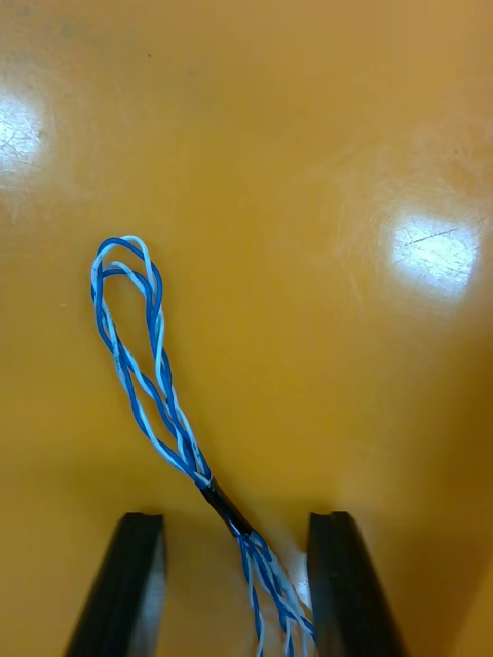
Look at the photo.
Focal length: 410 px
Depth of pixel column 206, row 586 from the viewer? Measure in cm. roughly 10.7 cm
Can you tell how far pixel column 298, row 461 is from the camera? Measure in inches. roughly 4.0 in
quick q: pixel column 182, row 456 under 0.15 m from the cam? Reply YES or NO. YES
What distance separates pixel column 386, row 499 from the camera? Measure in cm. roughly 10.5 cm
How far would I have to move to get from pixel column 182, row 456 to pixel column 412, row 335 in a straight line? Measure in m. roughly 0.063 m
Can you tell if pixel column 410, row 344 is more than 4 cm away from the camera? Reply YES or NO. YES
